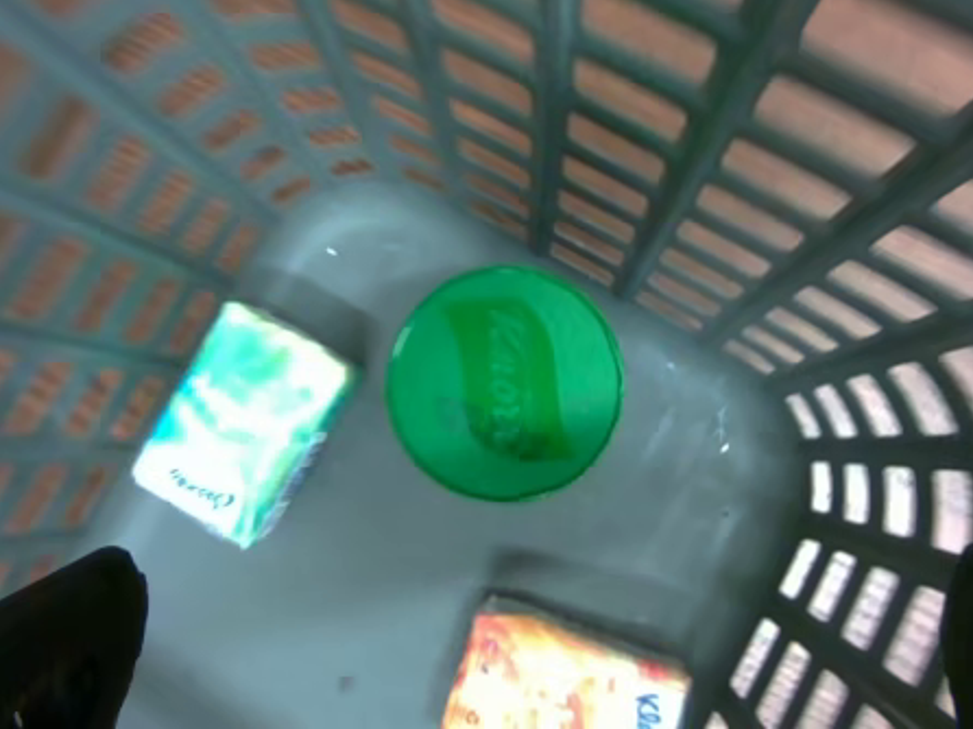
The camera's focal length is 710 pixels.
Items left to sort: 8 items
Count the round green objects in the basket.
There is one round green object in the basket.
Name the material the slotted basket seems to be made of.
Plastic
Tell me which of the round green lid at x=502, y=387 and the pale green packet at x=243, y=424 is more distant from the lens.
The pale green packet.
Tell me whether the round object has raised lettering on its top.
Yes, it does.
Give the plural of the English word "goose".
Geese
check: width of the round green lid at x=502, y=387 < 4 centimetres? Answer yes or no.
No.
How far is the orange box at x=563, y=692 to the round green lid at x=502, y=387? Measure in cm.
About 12.1 centimetres.
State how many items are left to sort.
There are 8 items left to sort.
